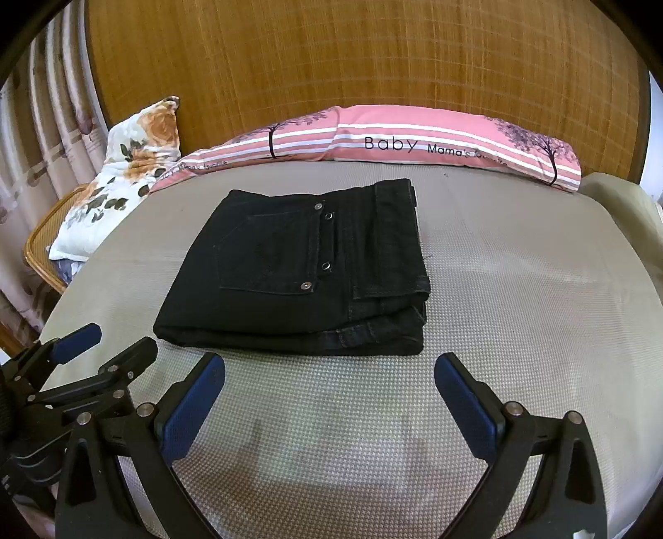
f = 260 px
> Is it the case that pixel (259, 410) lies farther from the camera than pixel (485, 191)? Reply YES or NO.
NO.
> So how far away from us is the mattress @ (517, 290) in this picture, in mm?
215 millimeters.
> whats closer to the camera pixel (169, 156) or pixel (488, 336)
Pixel (488, 336).
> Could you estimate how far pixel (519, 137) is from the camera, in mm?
341 millimeters.
